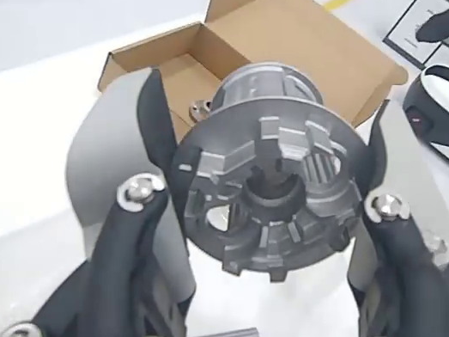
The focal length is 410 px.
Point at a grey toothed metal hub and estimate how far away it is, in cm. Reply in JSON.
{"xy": [267, 180], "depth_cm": 11.9}
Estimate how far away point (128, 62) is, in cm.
58.7
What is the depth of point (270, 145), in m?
0.111
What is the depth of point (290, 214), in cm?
11.9
